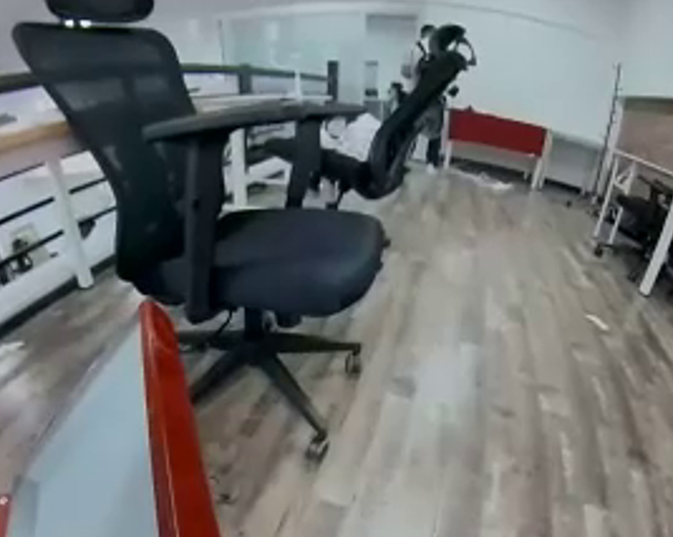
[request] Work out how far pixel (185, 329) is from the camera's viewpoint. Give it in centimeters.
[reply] 135.0 cm.
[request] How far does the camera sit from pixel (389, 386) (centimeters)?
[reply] 117.1 cm.
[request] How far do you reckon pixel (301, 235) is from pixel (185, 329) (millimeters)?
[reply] 708 mm.
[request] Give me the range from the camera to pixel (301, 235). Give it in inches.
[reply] 35.8 in.
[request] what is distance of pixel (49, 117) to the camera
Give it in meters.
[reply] 0.669 m.
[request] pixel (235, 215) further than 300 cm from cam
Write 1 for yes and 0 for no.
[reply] 0
